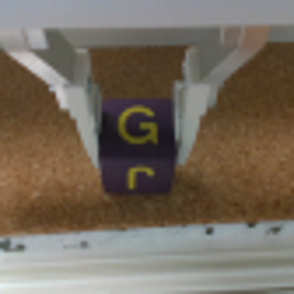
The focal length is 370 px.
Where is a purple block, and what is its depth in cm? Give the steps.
Pixel: (138, 152)
Opposite edges: (99, 145), (173, 145)
Span in the image = 173 − 99 = 74 px
Actual span ≈ 3.5 cm
Depth = focal length × actual span ÷ span in the image = 370 × 3.5 ÷ 74 = 17.5 cm
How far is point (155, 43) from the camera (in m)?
0.432
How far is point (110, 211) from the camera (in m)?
0.186
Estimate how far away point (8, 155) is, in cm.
23.2
